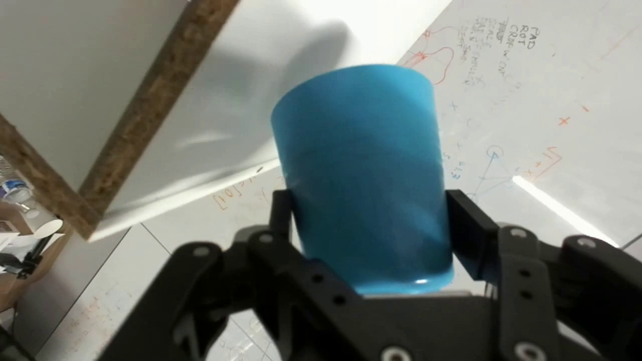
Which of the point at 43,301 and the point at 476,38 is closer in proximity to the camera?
the point at 476,38

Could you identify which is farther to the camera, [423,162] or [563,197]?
[563,197]

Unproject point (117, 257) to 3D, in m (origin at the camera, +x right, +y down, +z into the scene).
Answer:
(-0.920, 0.335, 1.642)

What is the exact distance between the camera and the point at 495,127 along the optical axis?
1.079 metres

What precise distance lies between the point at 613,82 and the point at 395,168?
45.51 inches

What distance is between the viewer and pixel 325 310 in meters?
0.078

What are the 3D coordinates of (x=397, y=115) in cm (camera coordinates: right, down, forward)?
(2.8, -2.6, 13.9)

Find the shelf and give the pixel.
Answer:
[215, 125]

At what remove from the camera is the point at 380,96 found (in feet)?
0.451

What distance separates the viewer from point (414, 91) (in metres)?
0.144

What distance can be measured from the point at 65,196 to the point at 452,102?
1.107m

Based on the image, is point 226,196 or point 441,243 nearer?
point 441,243

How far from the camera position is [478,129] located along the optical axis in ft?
3.583

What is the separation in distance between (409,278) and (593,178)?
115.5 centimetres

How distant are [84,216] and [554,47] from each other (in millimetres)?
1191

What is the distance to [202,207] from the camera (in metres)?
1.413

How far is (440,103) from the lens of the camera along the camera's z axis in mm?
1112

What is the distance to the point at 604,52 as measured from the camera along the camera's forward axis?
97.5 centimetres

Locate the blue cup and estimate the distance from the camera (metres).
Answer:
(361, 170), 0.136 metres
